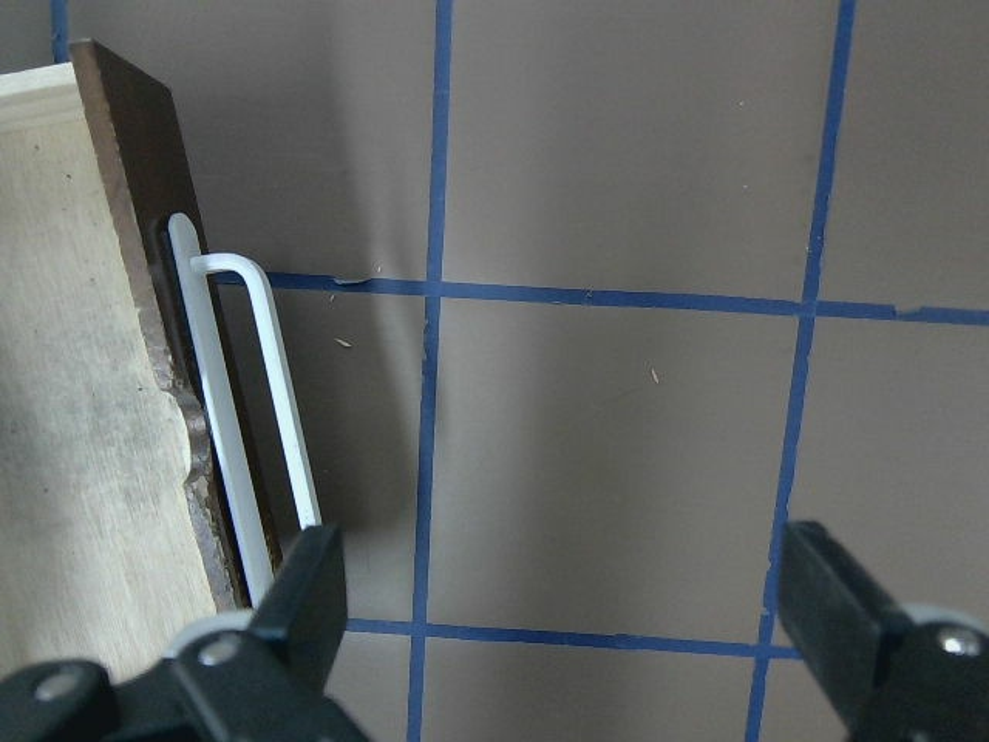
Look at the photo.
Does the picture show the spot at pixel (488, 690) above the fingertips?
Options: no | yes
no
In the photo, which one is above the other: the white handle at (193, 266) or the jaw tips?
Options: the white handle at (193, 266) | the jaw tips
the white handle at (193, 266)
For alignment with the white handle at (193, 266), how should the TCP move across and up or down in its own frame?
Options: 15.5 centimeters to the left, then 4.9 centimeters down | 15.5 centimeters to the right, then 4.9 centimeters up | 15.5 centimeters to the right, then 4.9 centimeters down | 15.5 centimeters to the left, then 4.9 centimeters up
15.5 centimeters to the left, then 4.9 centimeters up
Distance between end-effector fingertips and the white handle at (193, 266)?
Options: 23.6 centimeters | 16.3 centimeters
23.6 centimeters
